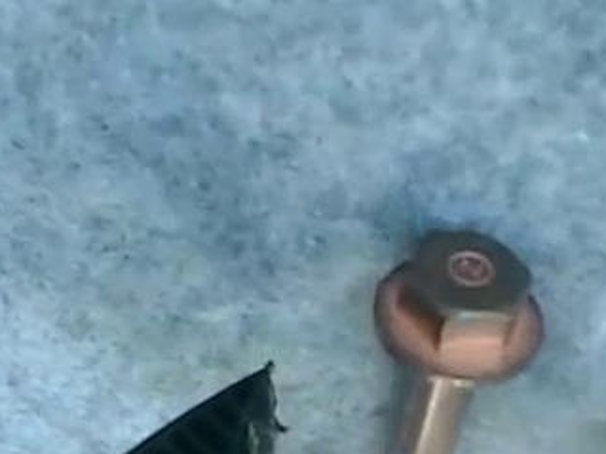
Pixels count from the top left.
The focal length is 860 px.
[request] Check whether the distance from the camera to pixel [521, 390] exceeds 64 millimeters.
[reply] Yep.
[request] Tell me if pixel [50, 227] is nearer to the camera than 300 millimeters.
[reply] Yep.
[request] What is the distance between the camera and pixel [549, 113]?
[reply] Roughly 95 millimeters.
[request] Find the depth of pixel [441, 63].
[reply] Roughly 96 millimeters.
[request] Tell me the distance between pixel [354, 190] and the copper bolt at [445, 388].
[reply] Roughly 28 millimeters.
[request] Say the depth of the copper bolt at [445, 388].
[reply] Roughly 109 millimeters.
[request] Would you say pixel [90, 289] lies more than 76 millimeters from where the camera is?
[reply] Yep.
[request] Could you tell me how far apart pixel [179, 95] and pixel [521, 390] really are?
[reply] Roughly 61 millimeters.
